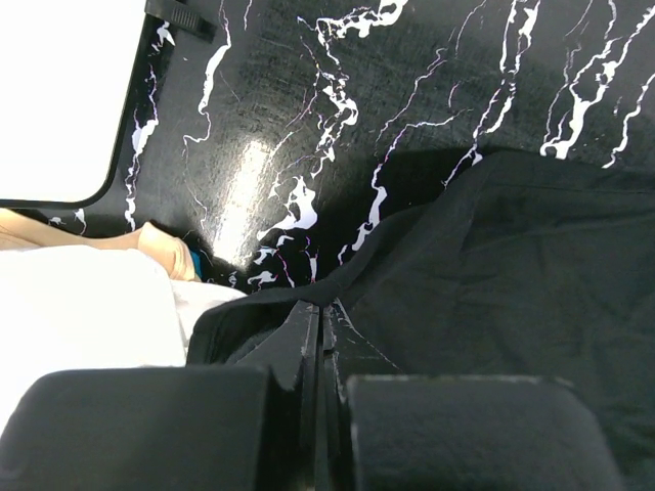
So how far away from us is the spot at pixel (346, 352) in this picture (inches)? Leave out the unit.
3.4
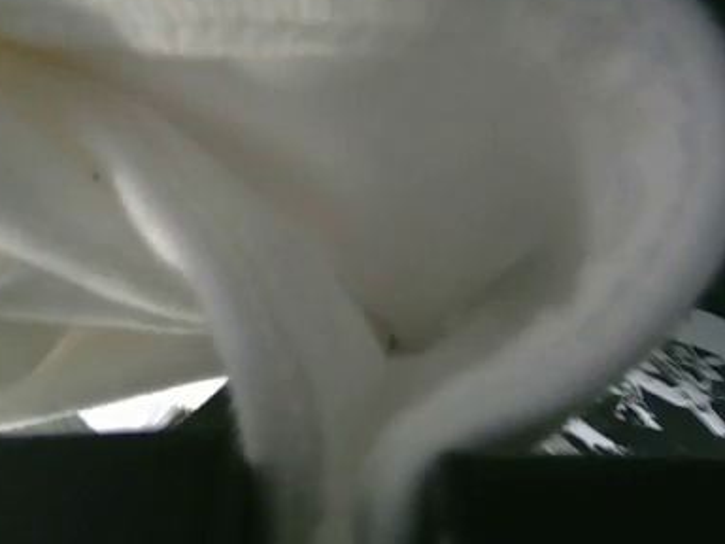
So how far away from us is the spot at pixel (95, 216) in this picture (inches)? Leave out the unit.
2.8
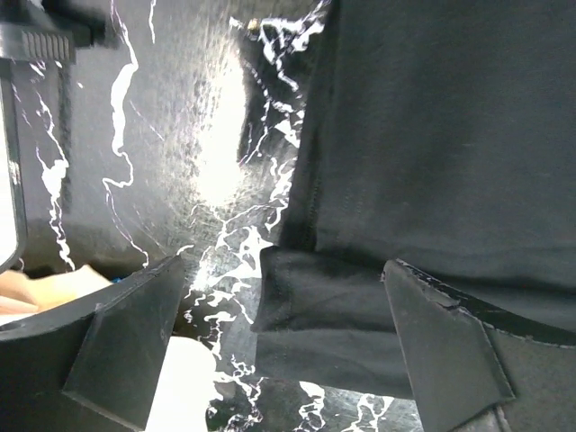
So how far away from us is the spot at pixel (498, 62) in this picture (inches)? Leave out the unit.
5.6
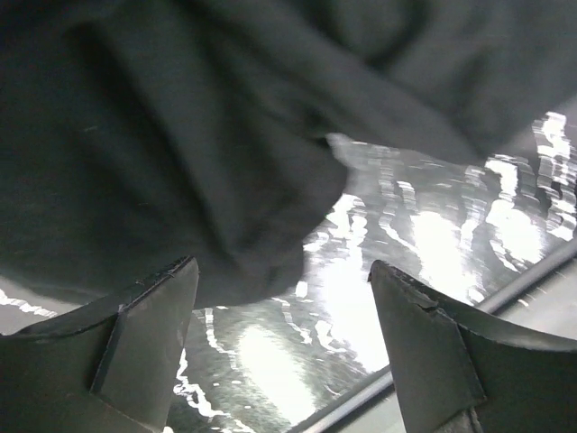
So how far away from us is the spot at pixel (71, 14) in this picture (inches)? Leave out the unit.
6.1
